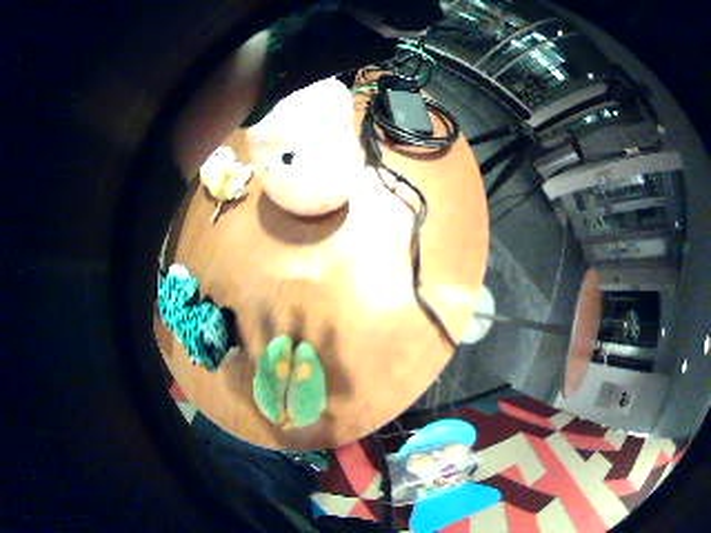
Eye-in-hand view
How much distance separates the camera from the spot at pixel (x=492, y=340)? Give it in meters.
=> About 1.71m.
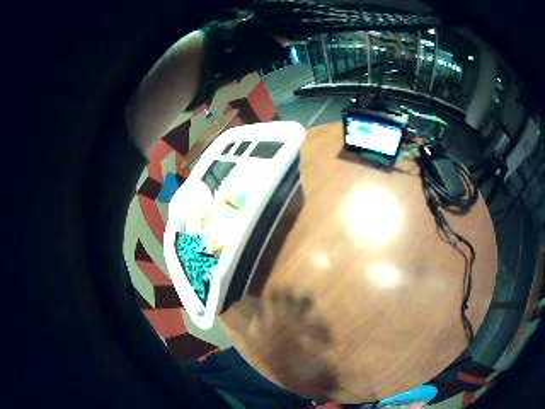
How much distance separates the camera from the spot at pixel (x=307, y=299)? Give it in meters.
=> About 0.20m.
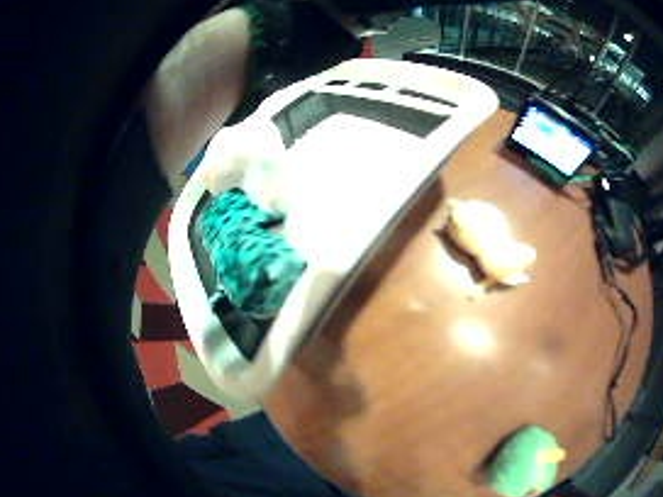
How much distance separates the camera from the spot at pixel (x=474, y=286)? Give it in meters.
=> About 0.17m.
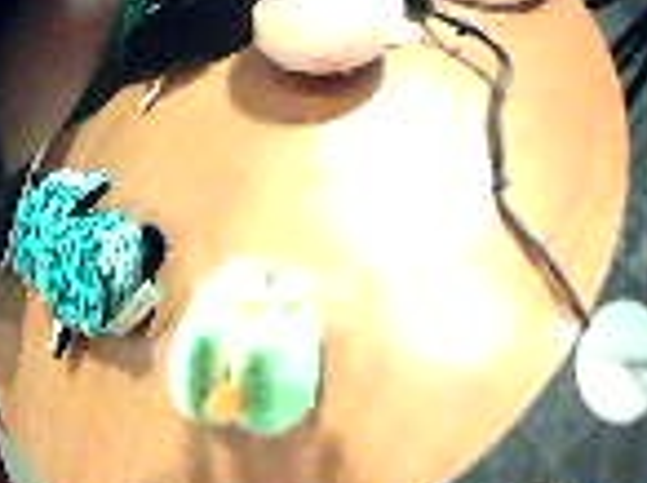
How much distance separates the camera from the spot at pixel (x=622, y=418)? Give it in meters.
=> About 1.01m.
